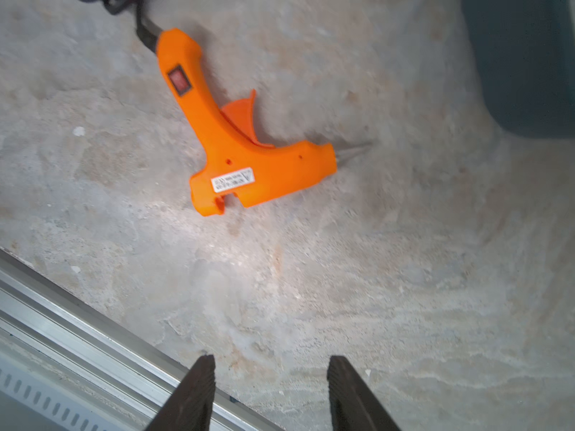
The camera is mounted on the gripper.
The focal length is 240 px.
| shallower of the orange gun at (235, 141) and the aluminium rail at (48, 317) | the orange gun |
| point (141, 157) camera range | 0.184 m |
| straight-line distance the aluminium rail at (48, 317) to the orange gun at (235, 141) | 0.242 m |
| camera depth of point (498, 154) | 0.181 m |
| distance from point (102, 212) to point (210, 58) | 0.143 m |
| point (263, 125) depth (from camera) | 0.179 m |
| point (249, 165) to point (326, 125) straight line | 0.063 m |
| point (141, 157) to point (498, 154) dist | 0.260 m |
